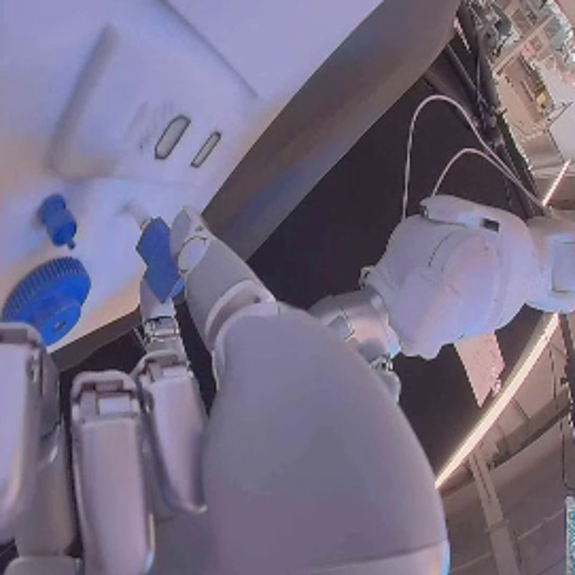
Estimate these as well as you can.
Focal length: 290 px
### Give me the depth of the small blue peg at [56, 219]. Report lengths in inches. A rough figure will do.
4 inches

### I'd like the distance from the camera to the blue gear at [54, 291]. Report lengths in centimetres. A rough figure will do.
12 centimetres

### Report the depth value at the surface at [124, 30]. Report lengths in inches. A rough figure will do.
3 inches

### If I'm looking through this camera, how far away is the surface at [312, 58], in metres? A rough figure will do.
0.19 metres

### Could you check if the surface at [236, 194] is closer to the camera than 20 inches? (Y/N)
Y

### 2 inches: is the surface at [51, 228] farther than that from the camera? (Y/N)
Y

